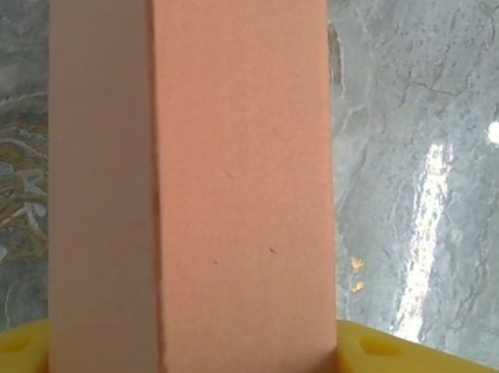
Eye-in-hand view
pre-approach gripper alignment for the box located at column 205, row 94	Right by 0.002m, up by 0.045m
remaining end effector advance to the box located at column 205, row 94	0.005m
